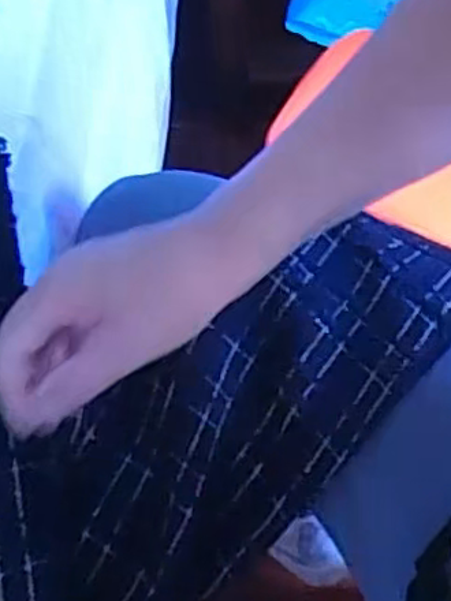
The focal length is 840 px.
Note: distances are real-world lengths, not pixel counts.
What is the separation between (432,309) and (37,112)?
0.297 meters

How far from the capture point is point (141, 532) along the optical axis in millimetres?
483

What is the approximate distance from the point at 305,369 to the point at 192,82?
0.783 metres

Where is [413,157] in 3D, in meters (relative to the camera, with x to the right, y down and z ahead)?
(0.088, -0.066, 0.385)

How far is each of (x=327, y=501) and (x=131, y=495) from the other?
0.347 feet

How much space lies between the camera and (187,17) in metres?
1.096

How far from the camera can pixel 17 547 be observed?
0.426 m

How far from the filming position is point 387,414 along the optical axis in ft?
1.540

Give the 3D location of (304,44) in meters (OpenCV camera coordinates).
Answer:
(0.110, -0.357, 1.141)

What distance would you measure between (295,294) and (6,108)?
23.7cm

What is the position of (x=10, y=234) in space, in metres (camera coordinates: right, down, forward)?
(-0.123, -0.039, 0.488)

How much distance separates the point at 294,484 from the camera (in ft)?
1.580

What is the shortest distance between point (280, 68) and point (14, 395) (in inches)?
34.24

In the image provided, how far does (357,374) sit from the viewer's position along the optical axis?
1.568 ft

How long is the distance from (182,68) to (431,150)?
82.7 cm

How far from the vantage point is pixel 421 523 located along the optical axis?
468 mm

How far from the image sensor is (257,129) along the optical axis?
1245 mm

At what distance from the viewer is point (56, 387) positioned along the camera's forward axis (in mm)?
400
